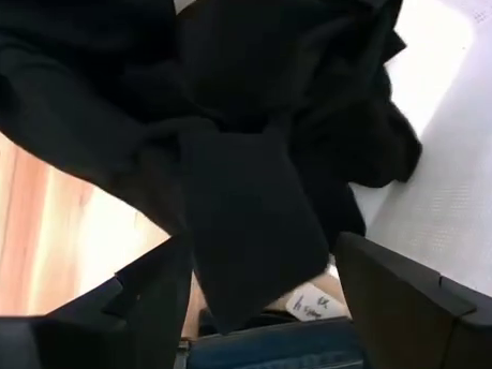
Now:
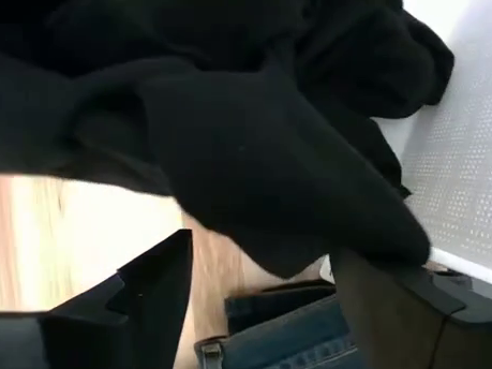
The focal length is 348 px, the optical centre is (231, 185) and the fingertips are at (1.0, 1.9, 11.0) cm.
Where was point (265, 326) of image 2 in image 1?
[229, 335]
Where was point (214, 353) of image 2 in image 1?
[182, 348]
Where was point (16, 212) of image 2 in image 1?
[43, 200]
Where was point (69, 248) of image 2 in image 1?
[79, 240]
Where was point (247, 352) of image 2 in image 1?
[208, 353]
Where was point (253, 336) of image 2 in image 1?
[217, 341]
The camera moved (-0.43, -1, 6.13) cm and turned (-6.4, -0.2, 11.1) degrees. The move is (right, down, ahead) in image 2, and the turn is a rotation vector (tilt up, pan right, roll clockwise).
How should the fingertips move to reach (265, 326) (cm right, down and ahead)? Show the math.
Match in image 1: (229, 335)
Lens distortion: small
With the camera's turn undone = (229, 335) rotated by (6.4, 0.2, -11.1) degrees = (254, 289)
Parallax in y = 289 - 326 = -37 px
Pixels from centre = 289 - 185 = 104 px
Depth = (focal length × move down - pixels from centre × move ahead) / parallax = (348 × (-1) - 104 × 6.13) / (-37) = (-348 - 637.52) / (-37) = -985.52 / (-37) = 26.6 cm
Right of the camera = (x - centre x) × depth / focal length = (265 - 231) × 26.6 / 348 = 2.6 cm
Down from the camera = (y - centre y) × depth / focal length = (326 - 185) × 26.6 / 348 = 10.8 cm
Offset = (right, down, depth) - fingertips = (2.6, 10.8, 26.6) - (1.0, 1.9, 11.0) = (1.6, 8.9, 15.6) cm
Is that point where the fingertips would close? no
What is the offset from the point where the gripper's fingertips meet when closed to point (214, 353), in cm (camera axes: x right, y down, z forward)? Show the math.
Match in image 1: (182, 348)
Lens distortion: small
With the camera's turn undone = (182, 348) rotated by (6.4, 0.2, -11.1) degrees = (213, 309)
Parallax in y = 309 - 353 = -44 px
Pixels from centre = 309 - 185 = 124 px
Depth = (focal length × move down - pixels from centre × move ahead) / parallax = (348 × (-1) - 124 × 6.13) / (-44) = (-348 - 760.12) / (-44) = -1108.12 / (-44) = 25.2 cm
Right of the camera = (x - centre x) × depth / focal length = (214 - 231) × 25.2 / 348 = -1.2 cm
Down from the camera = (y - centre y) × depth / focal length = (353 - 185) × 25.2 / 348 = 12.2 cm
Offset = (right, down, depth) - fingertips = (-1.2, 12.2, 25.2) - (1.0, 1.9, 11.0) = (-2.2, 10.3, 14.2) cm
Is that point where the fingertips would close? no
